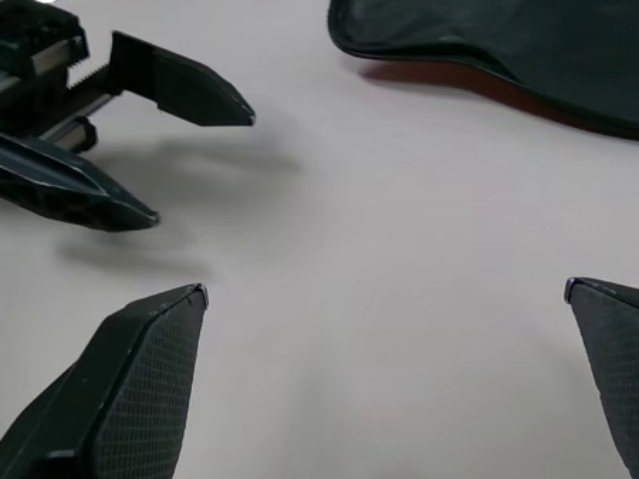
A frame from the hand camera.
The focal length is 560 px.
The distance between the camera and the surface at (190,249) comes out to 228mm.
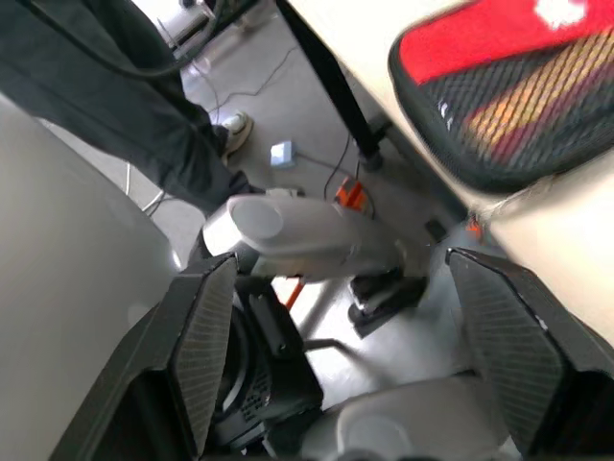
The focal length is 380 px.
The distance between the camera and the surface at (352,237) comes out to 512mm.
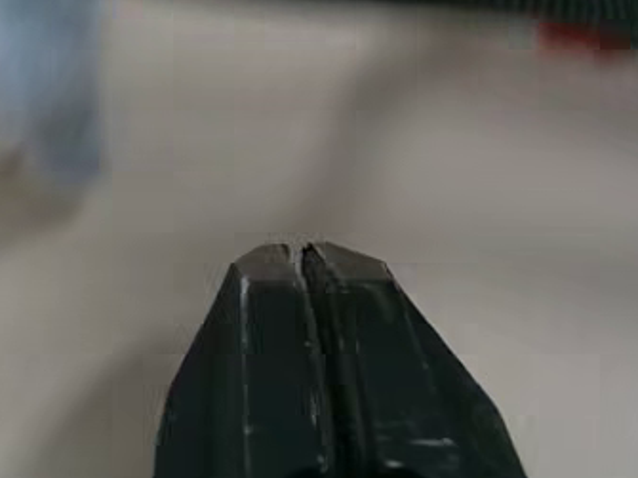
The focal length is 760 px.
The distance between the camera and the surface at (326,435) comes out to 64mm.
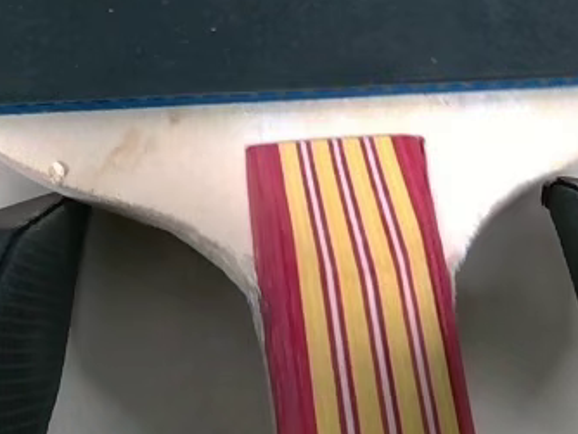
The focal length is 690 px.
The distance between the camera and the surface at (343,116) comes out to 94mm.
